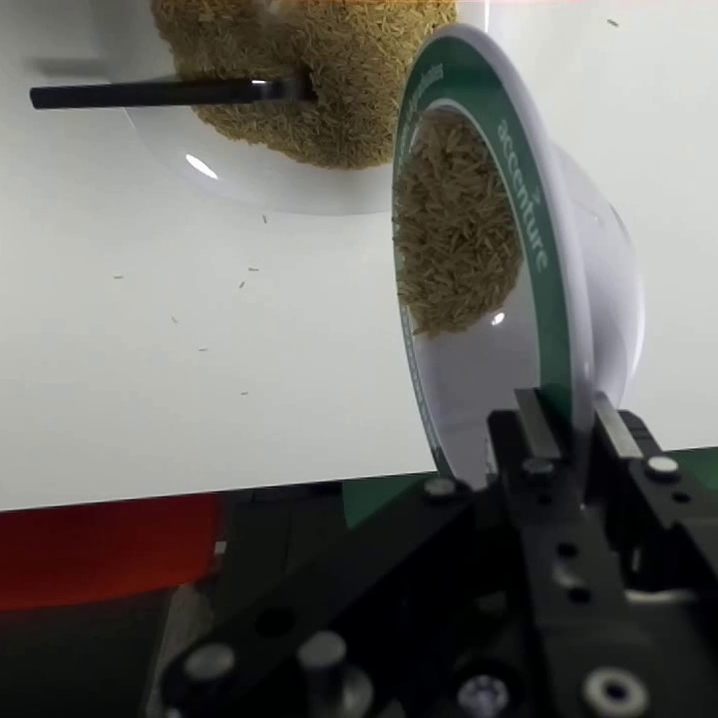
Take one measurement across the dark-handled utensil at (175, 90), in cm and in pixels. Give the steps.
True span ~ 14.9 cm
Endpoints: (30, 96), (311, 86)
Apparent span = sqrt((311 - 30)**2 + (96 - 86)**2) = 281 px
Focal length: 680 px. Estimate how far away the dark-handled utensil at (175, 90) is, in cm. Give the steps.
Distance from the camera = focal length * true span / apparent span = 680 * 14.9 / 281 = 36.1 cm
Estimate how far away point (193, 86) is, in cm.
37.8
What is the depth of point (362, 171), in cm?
43.1
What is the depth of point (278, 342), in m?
0.584
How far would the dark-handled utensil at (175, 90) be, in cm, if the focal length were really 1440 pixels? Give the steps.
Distance from the camera = focal length * true span / apparent span = 1440 * 14.9 / 281 = 76.4 cm
